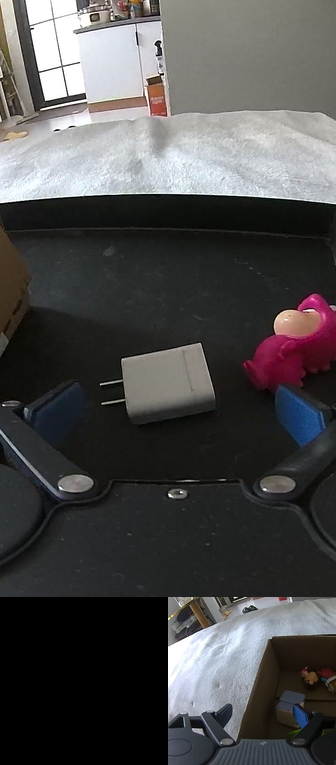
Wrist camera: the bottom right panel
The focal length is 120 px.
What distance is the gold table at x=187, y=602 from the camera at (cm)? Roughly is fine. 61 cm.
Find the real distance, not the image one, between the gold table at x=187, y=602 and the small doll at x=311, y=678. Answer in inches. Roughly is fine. 34 in.
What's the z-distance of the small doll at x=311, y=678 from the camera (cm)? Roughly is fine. 19 cm.
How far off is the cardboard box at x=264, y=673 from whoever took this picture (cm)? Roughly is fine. 18 cm.
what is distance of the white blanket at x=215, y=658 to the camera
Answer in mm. 417 mm.
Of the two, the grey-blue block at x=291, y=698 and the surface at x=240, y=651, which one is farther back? The surface at x=240, y=651.
